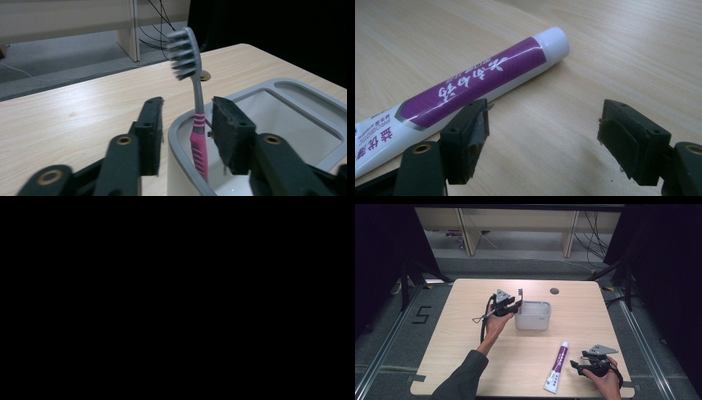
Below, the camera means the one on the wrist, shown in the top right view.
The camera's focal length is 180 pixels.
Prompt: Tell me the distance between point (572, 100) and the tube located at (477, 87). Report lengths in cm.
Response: About 7.5 cm.

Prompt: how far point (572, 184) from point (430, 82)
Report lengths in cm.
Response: About 15.0 cm.

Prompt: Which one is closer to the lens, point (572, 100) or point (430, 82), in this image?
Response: Point (572, 100).

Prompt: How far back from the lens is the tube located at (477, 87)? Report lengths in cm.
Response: About 13.1 cm.

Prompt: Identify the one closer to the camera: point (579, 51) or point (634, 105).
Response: Point (634, 105).

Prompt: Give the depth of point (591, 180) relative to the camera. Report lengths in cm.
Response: About 11.5 cm.

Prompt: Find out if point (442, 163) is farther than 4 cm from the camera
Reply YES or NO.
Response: YES.

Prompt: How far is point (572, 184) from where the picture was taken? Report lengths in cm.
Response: About 11.5 cm.

